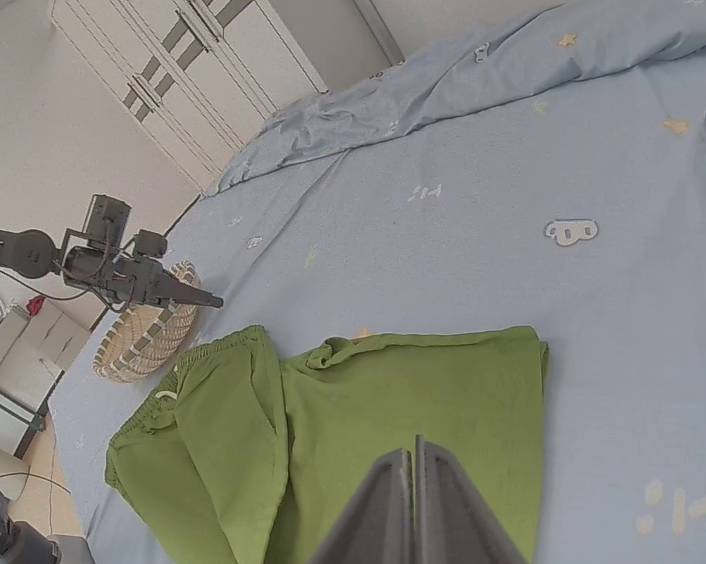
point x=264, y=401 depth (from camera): 36.9 cm
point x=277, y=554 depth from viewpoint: 25.7 cm
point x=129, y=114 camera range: 211.3 cm
